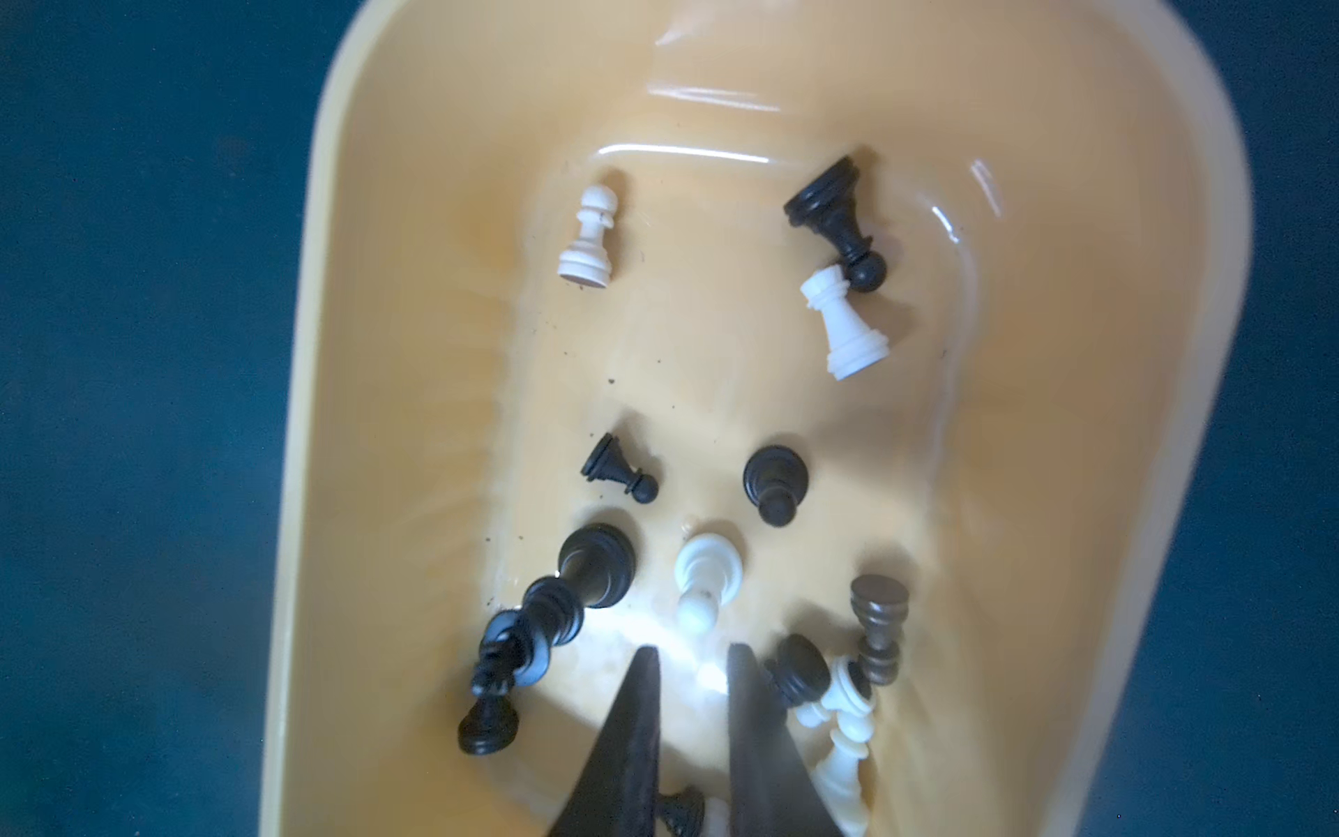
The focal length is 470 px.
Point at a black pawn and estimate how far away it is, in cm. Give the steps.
Position in the image: (607, 466)
Opposite edges: (593, 449), (646, 503)
Apparent size = sqrt((646 - 593)**2 + (503 - 449)**2) = 76 px
Physical size ~ 2.3 cm
Depth = focal length * physical size / apparent size = 470 * 2.3 / 76 = 14.2 cm
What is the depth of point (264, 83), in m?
0.177
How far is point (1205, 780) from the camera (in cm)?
13.7
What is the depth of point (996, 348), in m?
0.129
